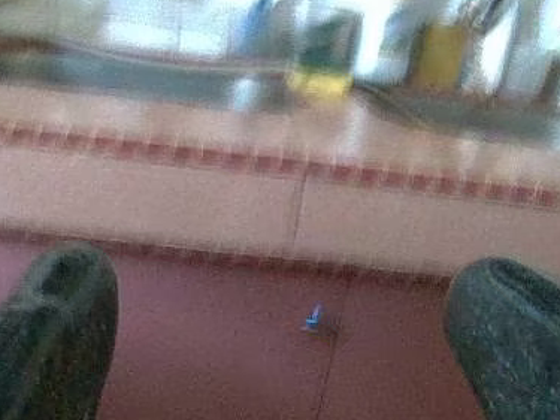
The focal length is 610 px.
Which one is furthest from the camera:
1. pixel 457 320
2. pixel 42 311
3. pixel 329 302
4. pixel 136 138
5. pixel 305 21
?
pixel 305 21

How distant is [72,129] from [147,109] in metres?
0.102

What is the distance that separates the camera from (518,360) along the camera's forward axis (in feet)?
0.273

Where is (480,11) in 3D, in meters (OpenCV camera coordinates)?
(0.289, -0.288, 0.913)

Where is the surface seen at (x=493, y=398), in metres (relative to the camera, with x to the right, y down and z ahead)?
(0.031, 0.028, 0.090)

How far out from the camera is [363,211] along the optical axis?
44.4cm

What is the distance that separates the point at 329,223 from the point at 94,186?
0.171m

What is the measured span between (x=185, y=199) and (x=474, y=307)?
13.77 inches

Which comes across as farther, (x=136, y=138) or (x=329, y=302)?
(x=329, y=302)

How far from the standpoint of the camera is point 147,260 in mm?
510

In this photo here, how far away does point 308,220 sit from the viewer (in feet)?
1.457

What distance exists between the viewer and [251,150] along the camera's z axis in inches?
17.15

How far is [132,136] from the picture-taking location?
1.408ft

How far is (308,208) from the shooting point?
0.441 m

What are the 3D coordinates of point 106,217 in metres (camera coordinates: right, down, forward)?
(-0.127, 0.005, 0.434)

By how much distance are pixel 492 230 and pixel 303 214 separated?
5.49 inches

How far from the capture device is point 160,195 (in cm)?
43.0

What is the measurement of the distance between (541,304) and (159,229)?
378mm

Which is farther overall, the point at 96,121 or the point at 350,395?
the point at 350,395

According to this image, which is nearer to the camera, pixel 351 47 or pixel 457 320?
pixel 457 320

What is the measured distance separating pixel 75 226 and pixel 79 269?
368mm

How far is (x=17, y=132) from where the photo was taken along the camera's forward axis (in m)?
0.415

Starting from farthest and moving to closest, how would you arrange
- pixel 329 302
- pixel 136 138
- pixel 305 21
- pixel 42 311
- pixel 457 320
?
pixel 305 21 > pixel 329 302 > pixel 136 138 > pixel 457 320 > pixel 42 311
